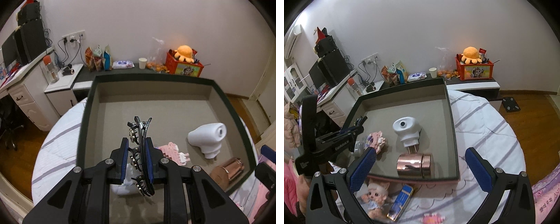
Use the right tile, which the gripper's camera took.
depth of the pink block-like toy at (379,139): 8 in
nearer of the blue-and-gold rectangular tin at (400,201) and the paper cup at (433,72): The blue-and-gold rectangular tin
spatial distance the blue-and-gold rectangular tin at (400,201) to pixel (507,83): 62 in
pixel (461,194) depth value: 5 in
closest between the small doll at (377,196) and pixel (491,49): The small doll at (377,196)
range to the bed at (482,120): 8 in
